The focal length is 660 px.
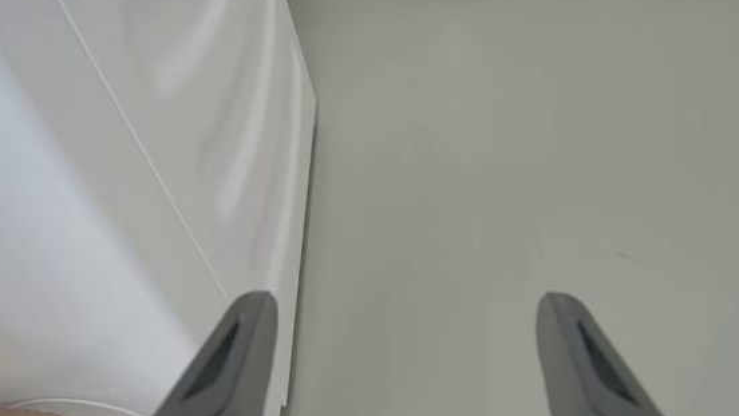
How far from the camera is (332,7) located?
0.968 m

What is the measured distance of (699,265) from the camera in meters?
0.530

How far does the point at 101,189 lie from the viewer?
279mm

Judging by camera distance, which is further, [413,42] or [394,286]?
[413,42]

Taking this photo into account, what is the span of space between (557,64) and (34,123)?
25.02 inches

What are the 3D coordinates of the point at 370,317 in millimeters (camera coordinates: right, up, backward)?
(-1, -94, -554)

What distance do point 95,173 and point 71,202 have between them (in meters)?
0.016

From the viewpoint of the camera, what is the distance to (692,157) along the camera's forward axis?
24.39 inches

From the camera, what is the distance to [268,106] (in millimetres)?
560

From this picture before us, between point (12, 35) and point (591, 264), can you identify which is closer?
point (12, 35)

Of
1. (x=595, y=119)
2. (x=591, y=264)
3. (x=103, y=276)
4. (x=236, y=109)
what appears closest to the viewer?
(x=103, y=276)

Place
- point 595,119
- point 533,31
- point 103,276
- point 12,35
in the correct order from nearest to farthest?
point 12,35 < point 103,276 < point 595,119 < point 533,31

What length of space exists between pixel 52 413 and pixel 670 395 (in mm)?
411

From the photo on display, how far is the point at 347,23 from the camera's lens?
0.930m

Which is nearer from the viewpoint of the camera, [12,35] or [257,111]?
[12,35]

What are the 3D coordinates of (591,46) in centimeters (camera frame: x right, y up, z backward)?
(25.8, 18.9, -78.3)

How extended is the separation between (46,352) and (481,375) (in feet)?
0.989

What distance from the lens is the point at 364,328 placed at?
0.547m

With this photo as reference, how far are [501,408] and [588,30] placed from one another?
0.519 metres

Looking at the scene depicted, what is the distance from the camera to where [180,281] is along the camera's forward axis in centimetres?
34.0

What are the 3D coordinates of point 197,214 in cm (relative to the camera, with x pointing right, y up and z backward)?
(-9.8, -0.4, -37.2)

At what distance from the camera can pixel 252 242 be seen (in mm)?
465

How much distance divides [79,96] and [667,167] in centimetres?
52.4
